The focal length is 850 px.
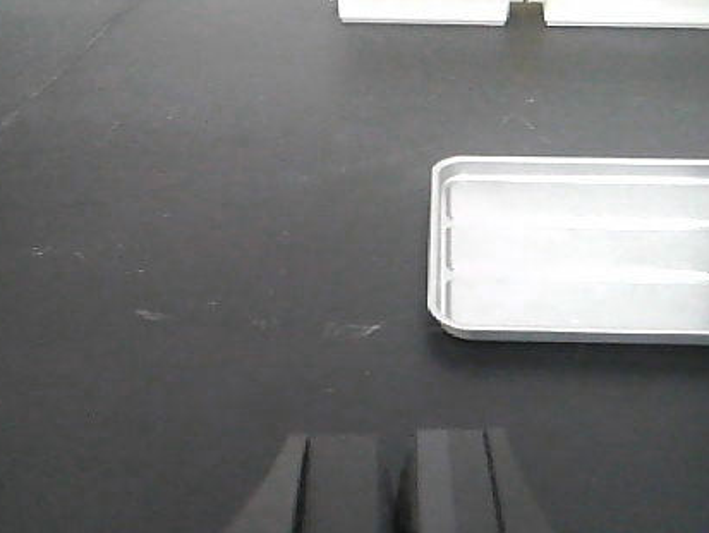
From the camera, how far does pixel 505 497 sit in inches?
3.83

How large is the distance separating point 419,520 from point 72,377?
27.0cm

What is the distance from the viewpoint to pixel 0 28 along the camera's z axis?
0.678m

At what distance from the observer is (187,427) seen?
0.312 meters

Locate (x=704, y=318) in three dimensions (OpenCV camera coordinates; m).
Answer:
(0.146, 0.022, 0.347)

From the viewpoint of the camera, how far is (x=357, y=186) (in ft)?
1.491

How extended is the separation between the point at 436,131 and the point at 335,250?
0.138m

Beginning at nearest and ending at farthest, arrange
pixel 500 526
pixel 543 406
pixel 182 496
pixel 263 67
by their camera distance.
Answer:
pixel 500 526 < pixel 182 496 < pixel 543 406 < pixel 263 67

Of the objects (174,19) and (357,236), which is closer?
(357,236)

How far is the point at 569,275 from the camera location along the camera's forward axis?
37.5cm

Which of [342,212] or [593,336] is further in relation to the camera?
[342,212]

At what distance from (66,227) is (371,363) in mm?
184

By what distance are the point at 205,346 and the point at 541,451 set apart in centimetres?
14.1

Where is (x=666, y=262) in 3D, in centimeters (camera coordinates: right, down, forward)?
(14.3, -0.2, 38.1)

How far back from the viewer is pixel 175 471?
295mm

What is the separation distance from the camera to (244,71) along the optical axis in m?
0.595

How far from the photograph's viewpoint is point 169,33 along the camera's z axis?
661mm

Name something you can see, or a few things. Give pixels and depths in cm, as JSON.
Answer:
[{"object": "silver tray", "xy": [603, 253], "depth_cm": 38.8}]
